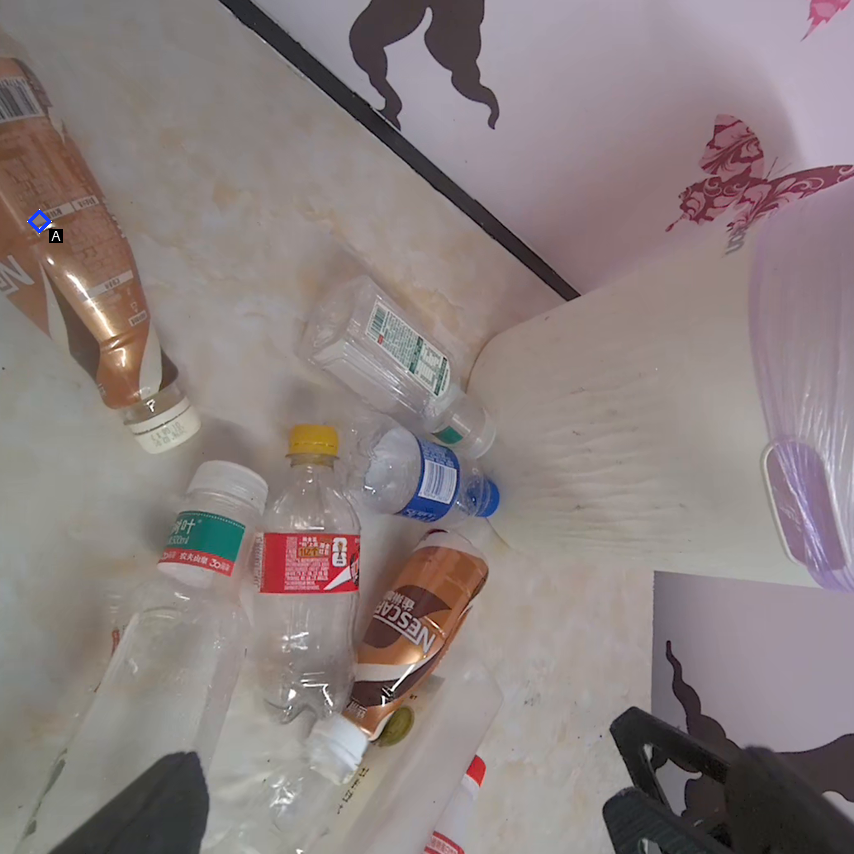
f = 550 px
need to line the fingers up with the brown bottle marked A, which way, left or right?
left

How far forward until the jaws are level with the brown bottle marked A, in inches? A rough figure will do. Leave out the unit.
7

